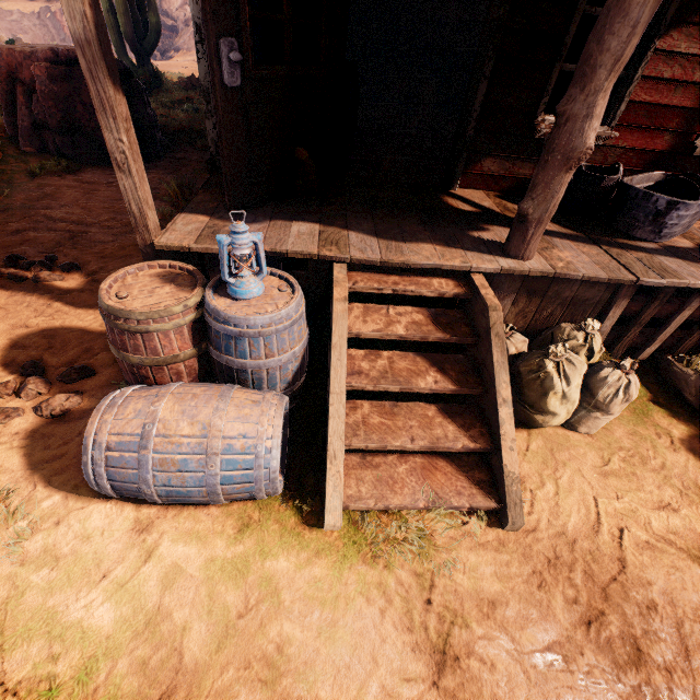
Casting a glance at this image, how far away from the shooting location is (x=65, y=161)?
18.6 ft

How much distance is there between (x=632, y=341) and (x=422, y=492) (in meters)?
3.06

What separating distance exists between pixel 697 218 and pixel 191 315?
517 cm

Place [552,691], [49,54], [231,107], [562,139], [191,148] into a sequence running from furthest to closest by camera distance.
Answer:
[191,148] → [49,54] → [231,107] → [562,139] → [552,691]

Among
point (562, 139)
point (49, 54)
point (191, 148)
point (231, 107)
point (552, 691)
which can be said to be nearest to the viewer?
point (552, 691)

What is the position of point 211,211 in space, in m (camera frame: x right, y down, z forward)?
(-1.25, -1.25, 3.17)

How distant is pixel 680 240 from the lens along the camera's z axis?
3809 millimetres

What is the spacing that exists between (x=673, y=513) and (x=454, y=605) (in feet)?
6.05

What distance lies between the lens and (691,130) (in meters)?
4.02

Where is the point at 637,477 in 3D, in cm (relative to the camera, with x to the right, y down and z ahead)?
(223, 99, 272)

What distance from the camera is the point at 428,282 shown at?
2900 millimetres

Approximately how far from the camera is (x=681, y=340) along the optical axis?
3.66 meters

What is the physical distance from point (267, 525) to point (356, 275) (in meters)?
1.92

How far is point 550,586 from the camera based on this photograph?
204 centimetres

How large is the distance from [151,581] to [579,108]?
3.80m

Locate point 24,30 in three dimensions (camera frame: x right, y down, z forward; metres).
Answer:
(-20.44, -20.10, 21.98)

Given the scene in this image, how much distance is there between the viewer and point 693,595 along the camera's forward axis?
213cm

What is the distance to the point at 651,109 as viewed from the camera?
3.88 meters

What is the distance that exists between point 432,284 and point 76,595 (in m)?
2.91

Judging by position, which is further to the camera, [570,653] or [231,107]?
[231,107]

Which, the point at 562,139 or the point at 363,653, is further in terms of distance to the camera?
the point at 562,139

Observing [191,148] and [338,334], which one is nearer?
[338,334]

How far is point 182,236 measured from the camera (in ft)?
9.07
